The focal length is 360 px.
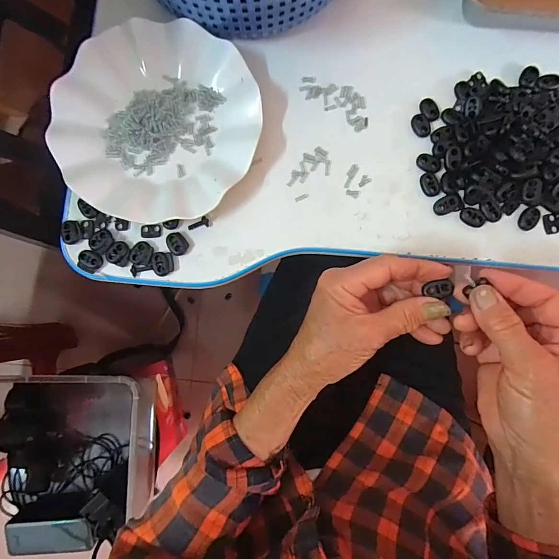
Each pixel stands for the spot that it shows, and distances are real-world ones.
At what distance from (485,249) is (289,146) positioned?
0.199m

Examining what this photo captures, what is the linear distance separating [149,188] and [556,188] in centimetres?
35.2

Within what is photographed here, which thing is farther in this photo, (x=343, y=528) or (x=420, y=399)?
(x=420, y=399)

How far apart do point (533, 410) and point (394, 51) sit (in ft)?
1.051

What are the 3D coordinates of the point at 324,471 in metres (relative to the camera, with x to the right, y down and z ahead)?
(0.045, 0.192, 0.359)

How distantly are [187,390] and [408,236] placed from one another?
81.3 cm

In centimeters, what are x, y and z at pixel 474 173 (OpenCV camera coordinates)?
(16.8, -9.1, 30.9)

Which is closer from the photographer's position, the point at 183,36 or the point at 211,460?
the point at 211,460

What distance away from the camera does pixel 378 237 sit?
319 mm

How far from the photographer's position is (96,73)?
32.5 centimetres

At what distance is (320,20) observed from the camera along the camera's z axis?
13.44 inches

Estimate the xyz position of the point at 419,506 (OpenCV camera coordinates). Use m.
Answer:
(0.136, 0.220, 0.349)

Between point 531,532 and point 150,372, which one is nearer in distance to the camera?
point 531,532

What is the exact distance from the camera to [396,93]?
334mm

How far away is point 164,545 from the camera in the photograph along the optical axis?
28.1cm

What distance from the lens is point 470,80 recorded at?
13.08 inches

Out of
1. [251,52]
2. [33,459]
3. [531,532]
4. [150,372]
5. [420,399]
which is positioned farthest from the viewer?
[150,372]

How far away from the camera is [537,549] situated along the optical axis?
24.8cm

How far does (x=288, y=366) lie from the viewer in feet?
0.904

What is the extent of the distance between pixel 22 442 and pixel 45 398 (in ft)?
0.230

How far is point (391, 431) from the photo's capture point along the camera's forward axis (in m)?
0.391

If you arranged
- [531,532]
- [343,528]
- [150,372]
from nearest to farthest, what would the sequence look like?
[531,532]
[343,528]
[150,372]

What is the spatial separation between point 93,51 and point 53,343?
2.589 ft
